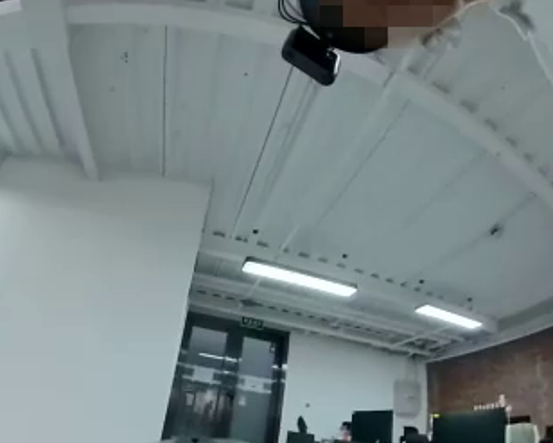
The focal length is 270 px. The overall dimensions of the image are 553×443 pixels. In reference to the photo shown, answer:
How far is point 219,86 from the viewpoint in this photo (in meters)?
1.684

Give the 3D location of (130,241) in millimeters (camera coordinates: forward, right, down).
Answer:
(1702, -994, 95)

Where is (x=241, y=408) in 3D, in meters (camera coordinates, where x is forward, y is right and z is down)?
(3.411, -0.405, 2.770)

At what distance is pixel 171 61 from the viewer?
60.34 inches

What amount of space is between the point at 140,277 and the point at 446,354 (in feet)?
17.019

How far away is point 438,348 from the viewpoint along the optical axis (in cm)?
448.1

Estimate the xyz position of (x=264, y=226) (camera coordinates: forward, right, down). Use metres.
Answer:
(2.713, -0.110, 0.050)

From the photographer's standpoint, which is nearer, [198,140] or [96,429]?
[96,429]

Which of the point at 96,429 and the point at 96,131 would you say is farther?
the point at 96,131

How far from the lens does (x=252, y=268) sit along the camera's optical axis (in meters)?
2.449

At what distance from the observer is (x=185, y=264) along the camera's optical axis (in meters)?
1.759

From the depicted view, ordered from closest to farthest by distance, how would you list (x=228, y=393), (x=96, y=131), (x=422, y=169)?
(x=96, y=131) < (x=422, y=169) < (x=228, y=393)

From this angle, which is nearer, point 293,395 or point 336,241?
point 336,241

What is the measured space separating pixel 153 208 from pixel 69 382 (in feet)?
4.477

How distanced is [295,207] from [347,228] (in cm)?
56.3

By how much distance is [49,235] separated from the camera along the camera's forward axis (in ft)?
4.874

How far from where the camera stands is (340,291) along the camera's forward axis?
261.6 centimetres

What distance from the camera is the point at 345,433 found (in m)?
3.154

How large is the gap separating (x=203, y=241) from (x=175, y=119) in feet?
4.196

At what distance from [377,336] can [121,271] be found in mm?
4445

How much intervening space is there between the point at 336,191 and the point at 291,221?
1.738 ft

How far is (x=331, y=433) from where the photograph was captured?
3.517 m

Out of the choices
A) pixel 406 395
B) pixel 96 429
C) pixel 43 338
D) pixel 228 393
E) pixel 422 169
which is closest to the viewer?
pixel 96 429
